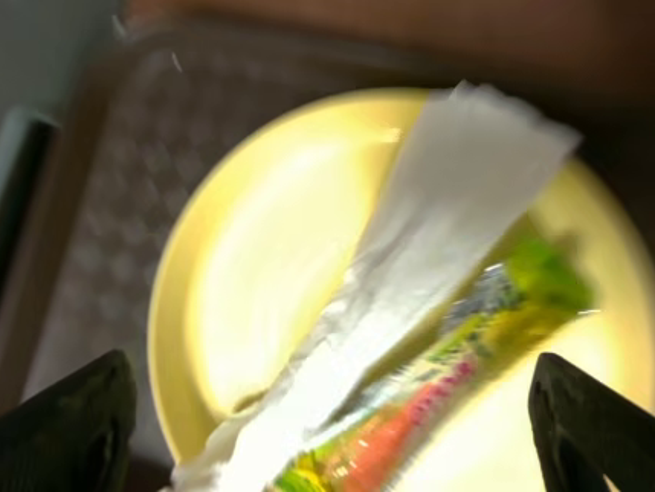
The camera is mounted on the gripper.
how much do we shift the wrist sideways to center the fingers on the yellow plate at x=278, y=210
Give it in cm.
2.0 to the left
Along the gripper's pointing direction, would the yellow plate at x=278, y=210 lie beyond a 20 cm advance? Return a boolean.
False
